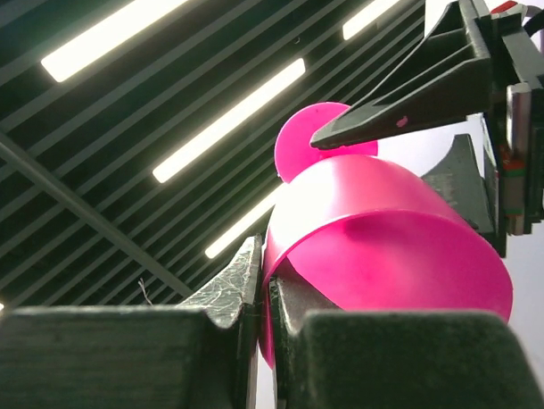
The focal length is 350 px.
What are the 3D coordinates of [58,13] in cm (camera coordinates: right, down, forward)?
(-82.4, -73.5, 132.8)

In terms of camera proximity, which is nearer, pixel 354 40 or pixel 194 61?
pixel 194 61

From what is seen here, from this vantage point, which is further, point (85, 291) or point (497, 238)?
point (85, 291)

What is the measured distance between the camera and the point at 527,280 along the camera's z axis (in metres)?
0.76

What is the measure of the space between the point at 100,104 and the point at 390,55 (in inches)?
86.12

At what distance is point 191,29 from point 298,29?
2.240ft

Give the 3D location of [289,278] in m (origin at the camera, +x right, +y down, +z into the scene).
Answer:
(0.005, 0.022, 0.103)

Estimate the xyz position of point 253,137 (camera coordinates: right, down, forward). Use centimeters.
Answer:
(-12.1, -43.9, 231.6)

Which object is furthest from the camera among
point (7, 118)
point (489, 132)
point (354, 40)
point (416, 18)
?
point (416, 18)

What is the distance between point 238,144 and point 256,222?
72.3 cm

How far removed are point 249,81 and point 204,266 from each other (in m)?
1.39

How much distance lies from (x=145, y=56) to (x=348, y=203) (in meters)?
1.78

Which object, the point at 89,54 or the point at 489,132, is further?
the point at 89,54

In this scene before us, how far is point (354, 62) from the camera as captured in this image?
8.468 ft

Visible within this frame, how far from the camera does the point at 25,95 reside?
55.03 inches

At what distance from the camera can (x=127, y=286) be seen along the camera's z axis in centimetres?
228.4

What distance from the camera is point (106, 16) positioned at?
1.41m

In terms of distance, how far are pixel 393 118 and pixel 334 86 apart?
2.56m

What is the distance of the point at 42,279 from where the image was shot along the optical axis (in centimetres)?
182.2

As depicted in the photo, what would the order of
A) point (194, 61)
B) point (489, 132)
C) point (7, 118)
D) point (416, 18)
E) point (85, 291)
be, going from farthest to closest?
point (416, 18) → point (85, 291) → point (194, 61) → point (7, 118) → point (489, 132)

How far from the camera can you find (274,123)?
240.2 cm

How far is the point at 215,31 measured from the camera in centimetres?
171.3

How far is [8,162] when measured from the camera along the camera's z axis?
4.639 ft
